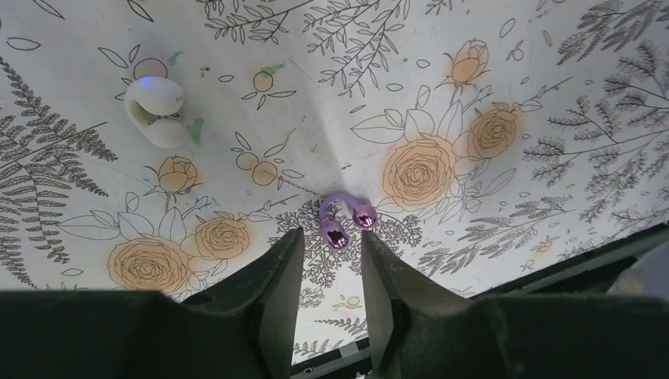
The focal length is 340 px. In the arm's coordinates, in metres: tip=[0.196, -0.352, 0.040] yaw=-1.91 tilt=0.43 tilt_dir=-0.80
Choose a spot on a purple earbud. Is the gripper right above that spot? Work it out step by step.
Purple earbud: at (333, 233)
Where the gripper would land: (321, 207)
Gap right in the picture: about 0.003 m
Gap up in the picture: about -0.009 m
Picture right, in the arm's axes = (cos(yaw), sin(yaw)) = (cos(-1.91), sin(-1.91)) = (-0.333, -0.943)
Picture up, in the arm's axes = (-sin(yaw), cos(yaw)) = (0.943, -0.333)
Move = gap right * picture right + gap up * picture up = 0.003 * (-0.333, -0.943) + (-0.009) * (0.943, -0.333) = (-0.009, 0.000) m
New position = tip + move = (0.196, -0.352) + (-0.009, 0.000) = (0.187, -0.352) m
Length of the move = sqrt((-0.009)^2 + 0.000^2) = 0.009 m
Lined up (within 0.02 m)? 0.009 < 0.02, so yes
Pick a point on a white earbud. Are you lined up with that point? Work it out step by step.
White earbud: at (154, 95)
Where the gripper would land: (321, 207)
Gap right in the picture: about -0.064 m
Gap up in the picture: about 0.060 m
Picture right, in the arm's axes = (cos(yaw), sin(yaw)) = (cos(-1.91), sin(-1.91)) = (-0.333, -0.943)
Picture up, in the arm's axes = (-sin(yaw), cos(yaw)) = (0.943, -0.333)
Move = gap right * picture right + gap up * picture up = -0.064 * (-0.333, -0.943) + 0.060 * (0.943, -0.333) = (0.078, 0.040) m
New position = tip + move = (0.196, -0.352) + (0.078, 0.040) = (0.274, -0.312) m
Length of the move = sqrt(0.078^2 + 0.040^2) = 0.088 m
Lined up (within 0.02 m)? 0.088 >= 0.02, so no
